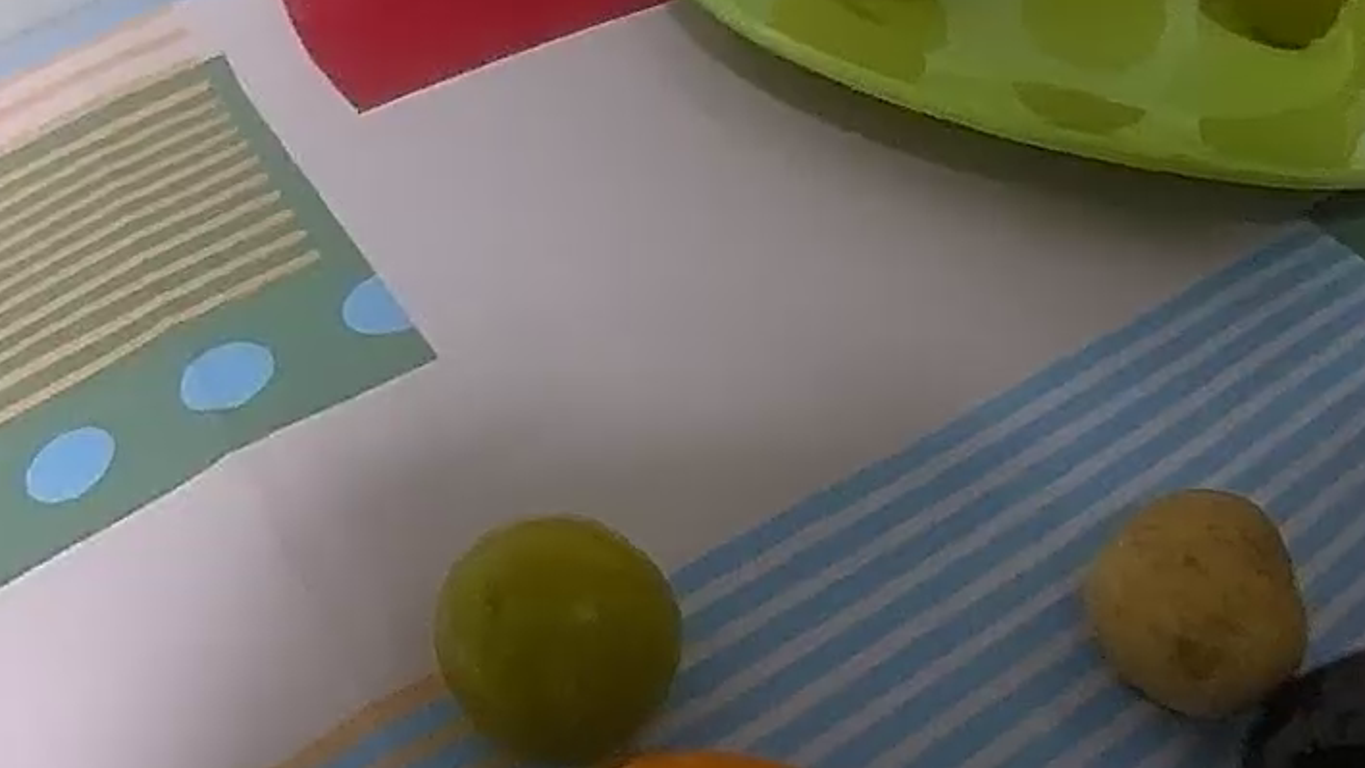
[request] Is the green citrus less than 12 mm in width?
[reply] Nope.
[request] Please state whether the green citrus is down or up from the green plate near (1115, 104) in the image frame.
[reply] Down.
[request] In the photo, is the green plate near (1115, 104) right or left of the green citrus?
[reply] Right.
